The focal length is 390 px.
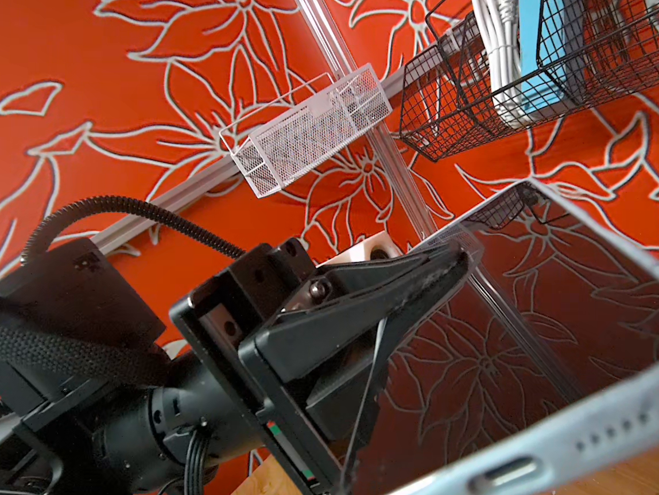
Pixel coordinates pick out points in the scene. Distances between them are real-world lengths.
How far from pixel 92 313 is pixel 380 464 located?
168 mm

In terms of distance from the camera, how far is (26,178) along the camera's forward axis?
624 mm

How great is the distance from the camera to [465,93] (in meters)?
0.589

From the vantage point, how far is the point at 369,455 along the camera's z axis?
8.0 centimetres

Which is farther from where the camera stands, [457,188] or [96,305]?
[457,188]

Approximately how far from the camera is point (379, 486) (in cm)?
7.0

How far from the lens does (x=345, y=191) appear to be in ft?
2.701

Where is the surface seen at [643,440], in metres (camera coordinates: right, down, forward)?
(0.045, 0.026, 0.048)

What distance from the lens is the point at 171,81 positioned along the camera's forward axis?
0.702m

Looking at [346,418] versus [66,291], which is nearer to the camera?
[346,418]

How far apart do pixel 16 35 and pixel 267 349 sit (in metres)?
0.708

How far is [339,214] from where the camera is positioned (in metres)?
0.816

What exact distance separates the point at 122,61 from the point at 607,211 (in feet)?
2.541

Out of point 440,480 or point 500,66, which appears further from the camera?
point 500,66

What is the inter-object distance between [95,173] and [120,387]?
1.794 ft

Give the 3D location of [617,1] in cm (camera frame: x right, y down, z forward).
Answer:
(31.0, -24.7, 38.7)

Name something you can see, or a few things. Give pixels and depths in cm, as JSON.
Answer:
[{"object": "case", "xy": [589, 448], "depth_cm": 5.1}]

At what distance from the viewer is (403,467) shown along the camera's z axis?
0.230 feet
